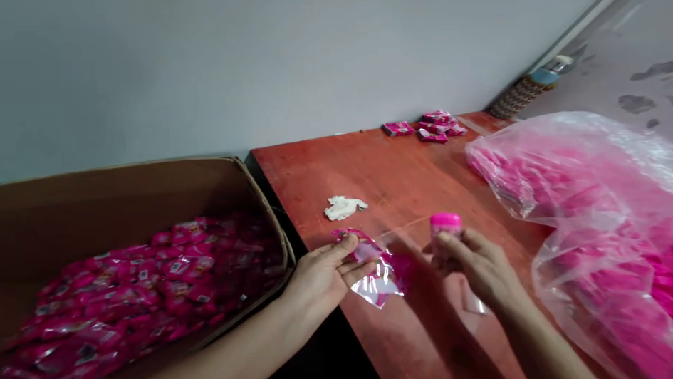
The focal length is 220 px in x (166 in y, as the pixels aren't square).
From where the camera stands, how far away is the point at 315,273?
253mm

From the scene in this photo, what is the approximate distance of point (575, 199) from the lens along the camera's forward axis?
396 mm

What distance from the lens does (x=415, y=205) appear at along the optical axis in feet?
1.397

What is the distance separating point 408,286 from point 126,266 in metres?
0.672

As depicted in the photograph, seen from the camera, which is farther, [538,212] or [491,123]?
[491,123]

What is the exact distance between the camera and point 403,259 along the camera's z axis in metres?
0.348

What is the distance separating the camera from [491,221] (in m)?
0.420

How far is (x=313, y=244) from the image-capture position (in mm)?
347

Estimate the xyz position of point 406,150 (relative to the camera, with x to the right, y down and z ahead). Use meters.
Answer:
(0.173, -0.129, 0.530)

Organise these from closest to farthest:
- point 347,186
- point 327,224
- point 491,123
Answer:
point 327,224, point 347,186, point 491,123

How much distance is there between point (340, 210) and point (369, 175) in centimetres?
13.2

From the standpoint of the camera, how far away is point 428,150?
543 millimetres

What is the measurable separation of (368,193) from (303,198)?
124mm

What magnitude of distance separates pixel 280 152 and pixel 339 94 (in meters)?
0.818

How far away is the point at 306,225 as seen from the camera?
370mm

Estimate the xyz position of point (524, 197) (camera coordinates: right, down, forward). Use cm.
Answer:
(37.6, 2.0, 42.8)

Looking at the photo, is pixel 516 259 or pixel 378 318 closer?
pixel 378 318

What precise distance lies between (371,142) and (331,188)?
20.6 centimetres

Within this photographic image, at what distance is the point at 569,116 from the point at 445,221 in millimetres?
358

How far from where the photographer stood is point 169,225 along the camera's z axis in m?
0.637

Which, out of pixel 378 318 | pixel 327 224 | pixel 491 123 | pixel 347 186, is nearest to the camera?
pixel 378 318

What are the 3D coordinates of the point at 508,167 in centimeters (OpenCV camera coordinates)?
(37.1, -6.2, 45.8)
